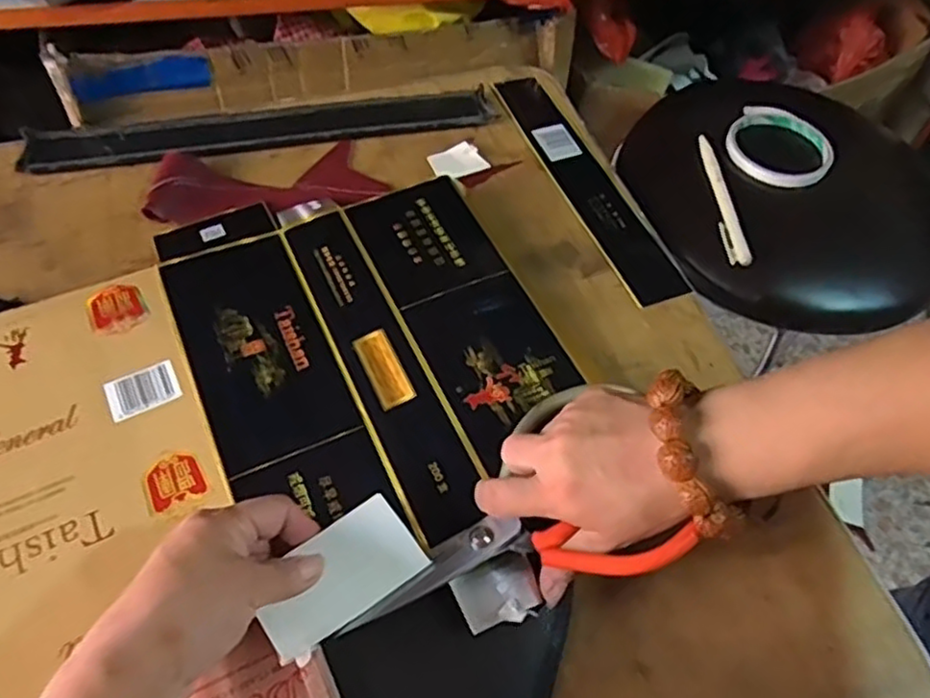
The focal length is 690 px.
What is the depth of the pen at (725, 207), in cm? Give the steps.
Edges: (699, 135), (743, 267)
True span parallel to the image plane ≈ 11.1 cm
Apparent span = √((743 - 699)² + (267 - 135)²) = 139 px
Depth = focal length · true span / apparent span = 690 · 11.1 / 139 = 55.1 cm
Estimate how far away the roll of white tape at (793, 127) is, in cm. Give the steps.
Edges: (725, 147), (832, 147)
True span parallel to the image plane ≈ 9.0 cm
Apparent span = 832 - 725 = 107 px
Depth = focal length · true span / apparent span = 690 · 9.0 / 107 = 58.0 cm
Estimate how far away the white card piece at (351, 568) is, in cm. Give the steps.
Edges: (263, 629), (405, 524)
True span parallel to the image plane ≈ 9.0 cm
Apparent span = √((405 - 263)² + (629 - 524)²) = 177 px
Depth = focal length · true span / apparent span = 690 · 9.0 / 177 = 35.1 cm
